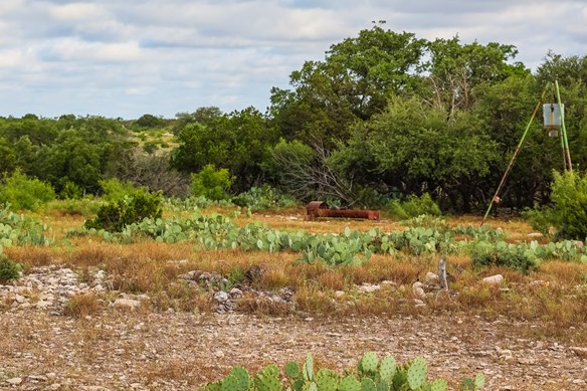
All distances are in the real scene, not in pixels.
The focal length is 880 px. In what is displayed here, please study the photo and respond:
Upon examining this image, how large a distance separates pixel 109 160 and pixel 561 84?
1864 cm

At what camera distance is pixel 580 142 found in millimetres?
28860

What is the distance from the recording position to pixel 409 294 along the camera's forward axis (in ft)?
41.3

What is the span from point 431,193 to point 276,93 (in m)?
12.5

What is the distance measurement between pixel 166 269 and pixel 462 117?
19598mm

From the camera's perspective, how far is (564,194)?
2084 cm

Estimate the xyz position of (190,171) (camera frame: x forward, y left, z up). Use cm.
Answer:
(3923, 460, 107)

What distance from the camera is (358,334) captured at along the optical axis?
1097cm

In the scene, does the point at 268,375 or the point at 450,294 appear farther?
the point at 450,294

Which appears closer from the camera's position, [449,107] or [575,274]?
[575,274]

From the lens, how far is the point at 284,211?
3235cm

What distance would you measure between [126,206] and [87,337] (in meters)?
10.6

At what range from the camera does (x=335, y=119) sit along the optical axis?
39.2 metres

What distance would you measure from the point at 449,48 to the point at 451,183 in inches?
766

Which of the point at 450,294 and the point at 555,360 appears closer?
the point at 555,360

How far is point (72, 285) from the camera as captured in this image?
12826mm

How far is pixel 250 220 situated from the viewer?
90.2 feet

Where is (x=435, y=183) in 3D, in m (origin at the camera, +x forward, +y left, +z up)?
(32.50, -5.11, 0.46)

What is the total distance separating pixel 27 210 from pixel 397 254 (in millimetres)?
14579

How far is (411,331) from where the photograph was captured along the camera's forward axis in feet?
36.6

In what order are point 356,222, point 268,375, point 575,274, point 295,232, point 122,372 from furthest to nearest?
point 356,222
point 295,232
point 575,274
point 122,372
point 268,375

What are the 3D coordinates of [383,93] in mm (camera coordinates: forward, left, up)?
(41353, -4170, 4735)

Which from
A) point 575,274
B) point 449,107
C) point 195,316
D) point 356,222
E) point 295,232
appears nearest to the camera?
point 195,316
